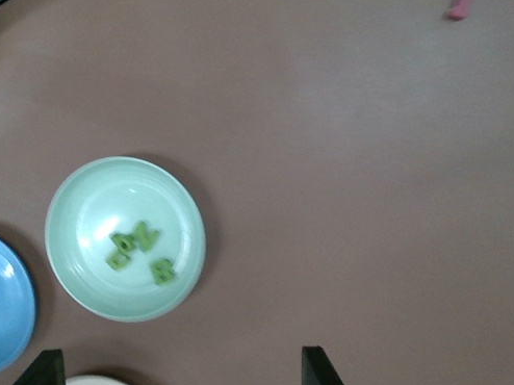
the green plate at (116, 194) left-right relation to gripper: left
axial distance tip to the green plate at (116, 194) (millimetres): 345
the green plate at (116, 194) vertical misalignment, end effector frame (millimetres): up by 36
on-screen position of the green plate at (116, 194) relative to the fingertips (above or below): above
